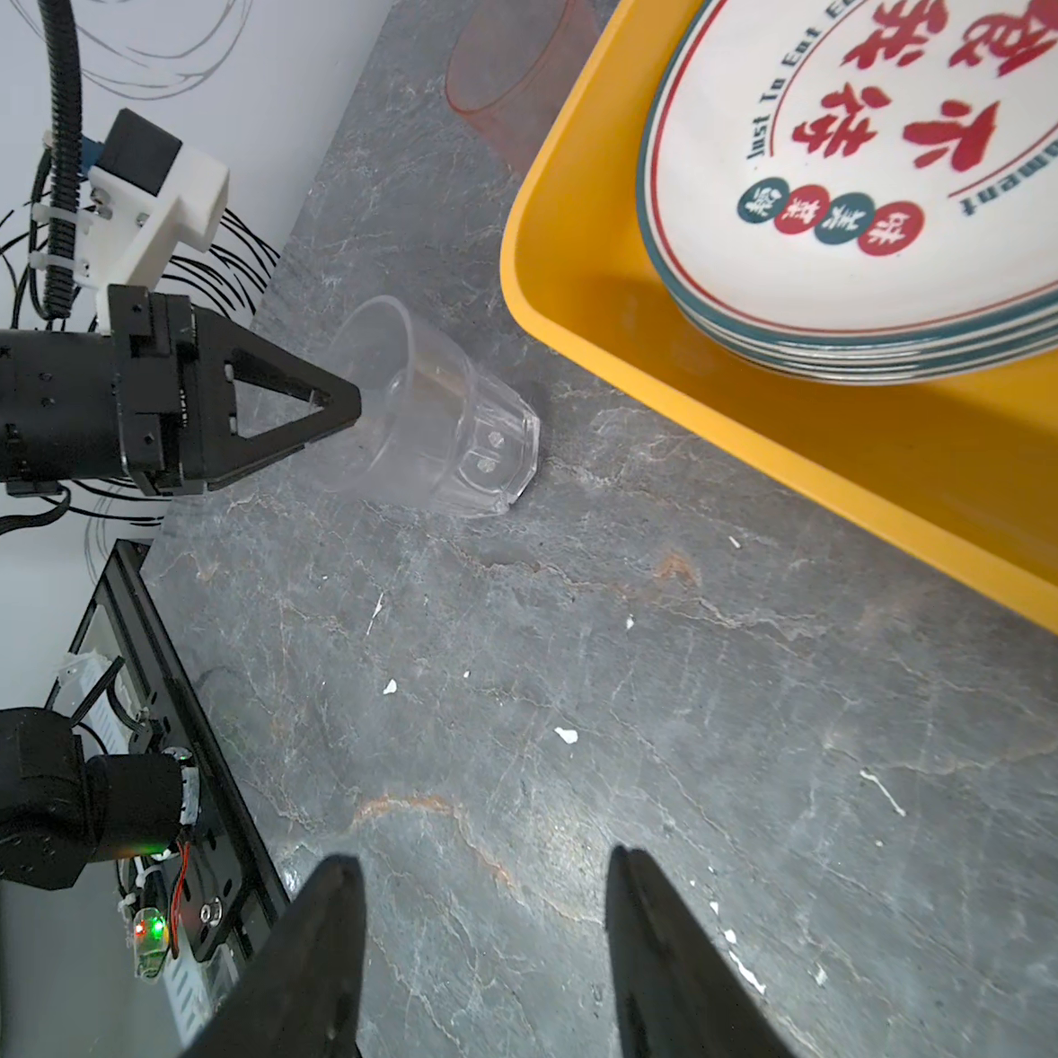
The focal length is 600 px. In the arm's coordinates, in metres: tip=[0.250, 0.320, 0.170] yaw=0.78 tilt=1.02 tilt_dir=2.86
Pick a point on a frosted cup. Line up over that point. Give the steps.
Frosted cup: at (437, 446)
Where the gripper would land: (756, 823)
Gap right in the picture ≈ -0.093 m
Gap up in the picture ≈ 0.144 m
Picture right, in the arm's axes = (cos(yaw), sin(yaw)) = (cos(0.78), sin(0.78)) = (0.711, 0.703)
Picture up, in the arm's axes = (-sin(yaw), cos(yaw)) = (-0.703, 0.711)
Move = gap right · picture right + gap up · picture up = -0.093 · (0.711, 0.703) + 0.144 · (-0.703, 0.711) = (-0.167, 0.037) m
New position = tip + move = (0.250, 0.320) + (-0.167, 0.037) = (0.083, 0.357) m
Length of the move = √((-0.167)² + 0.037²) = 0.171 m
Lined up before moving (within 0.02 m)? 0.171 ≥ 0.02, so no
